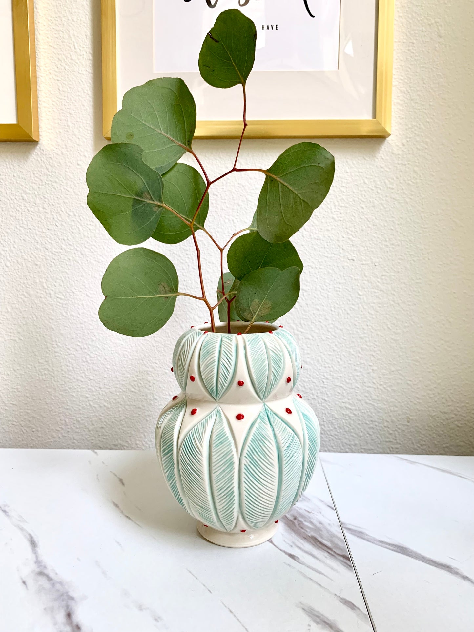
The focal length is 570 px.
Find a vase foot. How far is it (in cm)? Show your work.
Pixel: (237, 536)
Edge pixels: (201, 535), (271, 536)
Size in pixels = √((271 − 201)² + (536 − 535)²) = 70 px
Physical size ≈ 5.3 cm
Depth = focal length × physical size ÷ size in pixels = 570 × 5.3 ÷ 70 = 43.2 cm
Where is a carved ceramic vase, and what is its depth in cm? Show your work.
Pixel: (237, 432)
Edge pixels: (237, 322), (237, 546)
Size in pixels = 546 − 322 = 224 px
Physical size ≈ 15.8 cm
Depth = focal length × physical size ÷ size in pixels = 570 × 15.8 ÷ 224 = 40.2 cm
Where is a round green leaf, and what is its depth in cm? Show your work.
Pixel: (124, 193)
Edge pixels: (111, 145), (137, 242)
Size in pixels = √((137 − 111)² + (242 − 145)²) = 100 px
Physical size ≈ 7.1 cm
Depth = focal length × physical size ÷ size in pixels = 570 × 7.1 ÷ 100 = 40.5 cm
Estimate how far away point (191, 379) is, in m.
0.41
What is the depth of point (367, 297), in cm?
59.3
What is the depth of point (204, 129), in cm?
56.3
